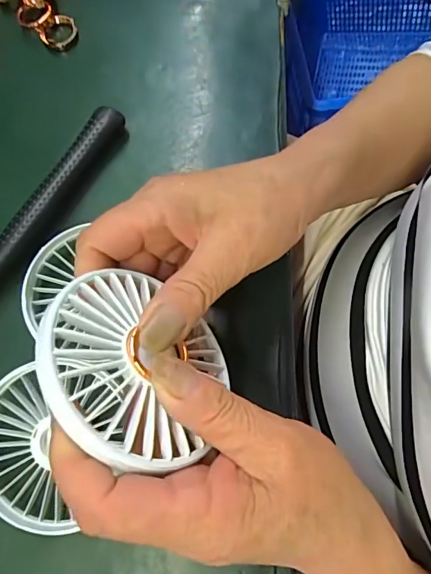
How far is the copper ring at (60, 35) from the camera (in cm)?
32.3
